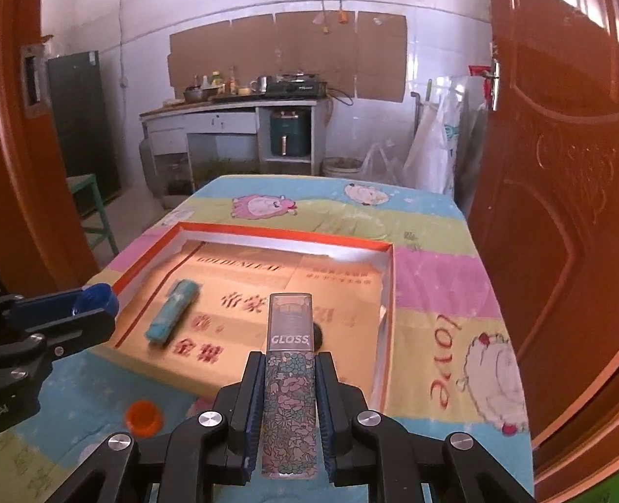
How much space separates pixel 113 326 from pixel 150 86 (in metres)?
2.73

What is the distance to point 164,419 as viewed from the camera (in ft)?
0.64

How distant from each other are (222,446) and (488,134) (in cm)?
110.7

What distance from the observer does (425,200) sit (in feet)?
1.88

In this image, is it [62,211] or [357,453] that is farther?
[62,211]

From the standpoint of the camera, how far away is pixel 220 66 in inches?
74.90

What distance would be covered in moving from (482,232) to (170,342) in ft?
3.22

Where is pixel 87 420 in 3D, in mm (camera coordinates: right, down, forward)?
(-195, 144, 179)

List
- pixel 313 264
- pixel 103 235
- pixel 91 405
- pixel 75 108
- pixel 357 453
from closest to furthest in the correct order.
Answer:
pixel 357 453, pixel 91 405, pixel 313 264, pixel 103 235, pixel 75 108

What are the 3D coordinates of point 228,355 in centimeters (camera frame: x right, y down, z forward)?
(-7.3, 9.3, 25.4)

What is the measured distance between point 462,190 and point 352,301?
1.45 meters

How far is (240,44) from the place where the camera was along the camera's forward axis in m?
1.79

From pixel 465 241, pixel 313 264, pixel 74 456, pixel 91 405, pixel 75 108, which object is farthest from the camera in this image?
pixel 75 108

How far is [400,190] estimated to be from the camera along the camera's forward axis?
23.93 inches

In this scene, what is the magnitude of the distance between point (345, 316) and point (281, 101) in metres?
1.51

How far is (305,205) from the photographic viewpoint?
528 mm

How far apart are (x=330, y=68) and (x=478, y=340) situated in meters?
2.04

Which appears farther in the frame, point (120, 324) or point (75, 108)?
point (75, 108)

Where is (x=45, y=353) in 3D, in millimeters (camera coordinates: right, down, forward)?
(-115, 41, 88)

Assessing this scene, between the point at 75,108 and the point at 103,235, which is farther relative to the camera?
the point at 75,108

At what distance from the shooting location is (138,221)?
195.7 cm

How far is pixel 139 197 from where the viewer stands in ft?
7.74

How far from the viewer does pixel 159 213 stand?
2.04 metres
